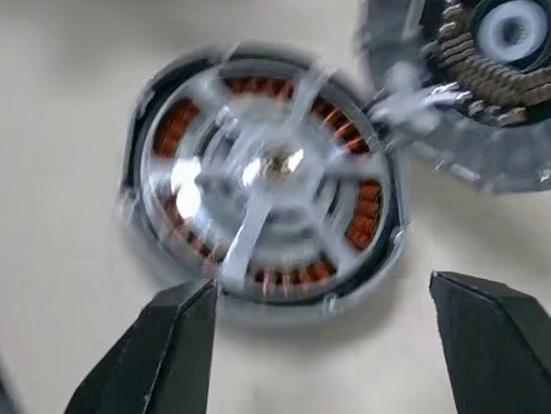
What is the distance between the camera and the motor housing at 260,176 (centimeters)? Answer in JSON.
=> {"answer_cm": 15.5}
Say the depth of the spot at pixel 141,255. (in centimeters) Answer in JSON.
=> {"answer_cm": 15.7}
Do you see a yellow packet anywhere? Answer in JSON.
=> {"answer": false}
